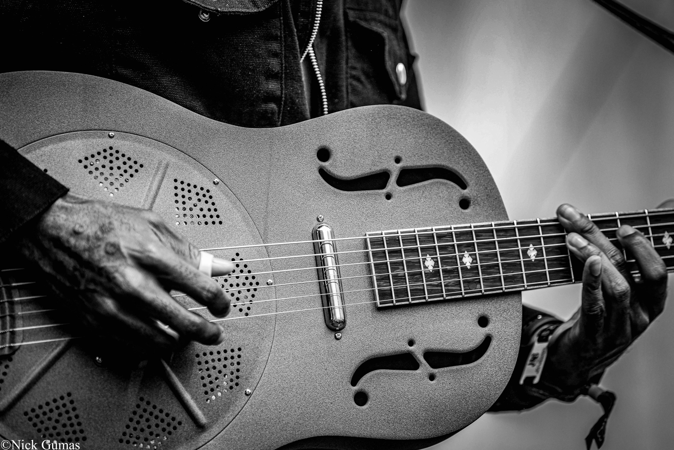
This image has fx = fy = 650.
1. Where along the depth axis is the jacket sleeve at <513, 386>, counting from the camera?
Around 543 mm
